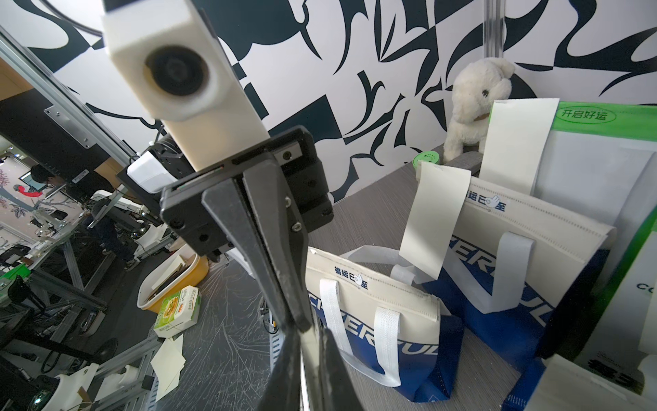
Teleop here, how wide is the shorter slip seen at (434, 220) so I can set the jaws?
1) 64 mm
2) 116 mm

1

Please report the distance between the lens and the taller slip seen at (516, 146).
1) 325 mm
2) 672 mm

1

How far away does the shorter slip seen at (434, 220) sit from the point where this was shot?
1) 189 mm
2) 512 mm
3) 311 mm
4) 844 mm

3

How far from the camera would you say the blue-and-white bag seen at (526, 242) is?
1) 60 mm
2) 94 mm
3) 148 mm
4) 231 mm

4

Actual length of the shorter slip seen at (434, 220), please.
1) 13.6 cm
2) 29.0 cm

1

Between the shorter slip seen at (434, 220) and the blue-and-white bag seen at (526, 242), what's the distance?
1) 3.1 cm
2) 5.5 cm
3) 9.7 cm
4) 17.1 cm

3

